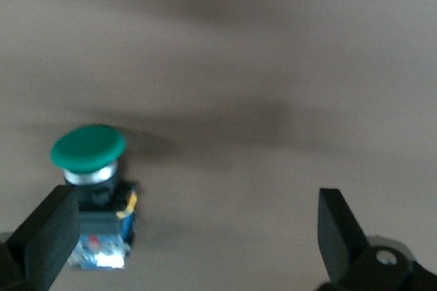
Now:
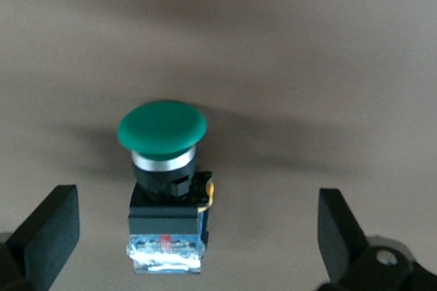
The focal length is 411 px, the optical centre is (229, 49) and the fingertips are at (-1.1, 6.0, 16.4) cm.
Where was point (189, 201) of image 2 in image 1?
[110, 208]
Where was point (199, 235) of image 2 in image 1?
[121, 236]
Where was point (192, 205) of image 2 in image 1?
[112, 211]
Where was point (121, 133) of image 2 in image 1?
[53, 154]
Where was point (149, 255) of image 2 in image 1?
[81, 254]
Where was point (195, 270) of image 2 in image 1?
[120, 267]
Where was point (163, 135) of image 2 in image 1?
[85, 155]
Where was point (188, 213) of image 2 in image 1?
[110, 217]
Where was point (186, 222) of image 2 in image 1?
[109, 225]
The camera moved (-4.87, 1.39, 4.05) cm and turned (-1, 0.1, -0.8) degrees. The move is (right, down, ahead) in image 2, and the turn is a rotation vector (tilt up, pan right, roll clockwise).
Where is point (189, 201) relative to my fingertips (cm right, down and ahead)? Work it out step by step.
Match in image 1: (110, 208)
Lens distortion: small
With the camera's turn undone = (110, 208) rotated by (1, -0.1, 0.8) degrees = (108, 198)
Shift in x = 108 - 189 = -81 px
Pixels from centre = 108 - 229 = -121 px
Depth = (focal length · move right - pixels from centre · move ahead) / shift = (411 · (-4.87) - (-121) · 4.05) / (-81) = (-2001.57 - (-490.05)) / (-81) = -1511.52 / (-81) = 18.7 cm
Right of the camera = (x - centre x) · depth / focal length = (189 - 229) · 18.7 / 411 = -1.8 cm
Down from the camera = (y - centre y) · depth / focal length = (201 - 49) · 18.7 / 411 = 6.9 cm
Offset = (right, down, depth) - fingertips = (-1.8, 6.9, 18.7) - (-1.1, 6.0, 16.4) = (-0.7, 0.9, 2.3) cm
Is that point where the fingertips would close? no
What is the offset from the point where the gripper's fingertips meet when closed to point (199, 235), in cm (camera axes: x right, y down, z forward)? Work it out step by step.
Match in image 1: (121, 236)
Lens distortion: small
With the camera's turn undone = (121, 236) rotated by (1, -0.1, 0.8) degrees = (119, 226)
Shift in x = 119 - 199 = -80 px
Pixels from centre = 119 - 229 = -110 px
Depth = (focal length · move right - pixels from centre · move ahead) / shift = (411 · (-4.87) - (-110) · 4.05) / (-80) = (-2001.57 - (-445.5)) / (-80) = -1556.07 / (-80) = 19.5 cm
Right of the camera = (x - centre x) · depth / focal length = (199 - 229) · 19.5 / 411 = -1.4 cm
Down from the camera = (y - centre y) · depth / focal length = (235 - 49) · 19.5 / 411 = 8.8 cm
Offset = (right, down, depth) - fingertips = (-1.4, 8.8, 19.5) - (-1.1, 6.0, 16.4) = (-0.3, 2.8, 3.1) cm
Is that point where the fingertips would close? no
